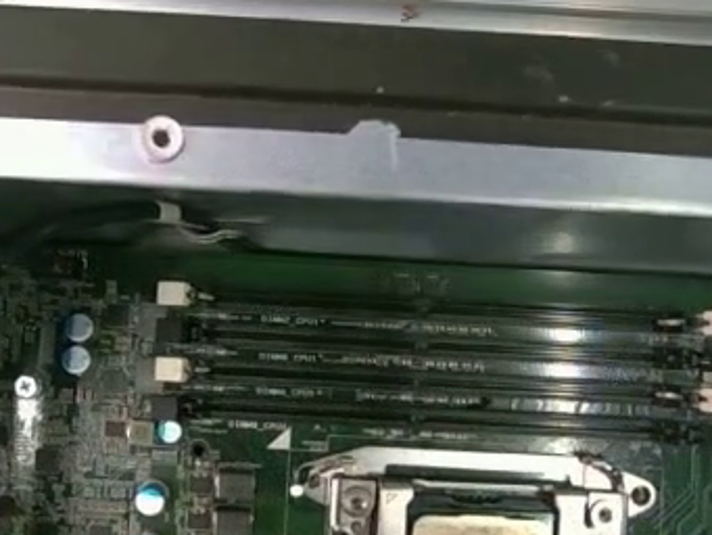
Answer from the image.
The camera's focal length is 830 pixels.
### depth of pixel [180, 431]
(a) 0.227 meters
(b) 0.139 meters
(a) 0.227 meters

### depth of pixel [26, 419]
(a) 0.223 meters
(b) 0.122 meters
(a) 0.223 meters

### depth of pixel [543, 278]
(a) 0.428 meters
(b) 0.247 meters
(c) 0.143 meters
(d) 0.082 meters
(b) 0.247 meters

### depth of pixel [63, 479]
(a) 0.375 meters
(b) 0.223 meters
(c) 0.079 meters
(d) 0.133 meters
(b) 0.223 meters

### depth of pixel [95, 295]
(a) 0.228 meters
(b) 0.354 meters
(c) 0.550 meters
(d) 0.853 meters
(a) 0.228 meters

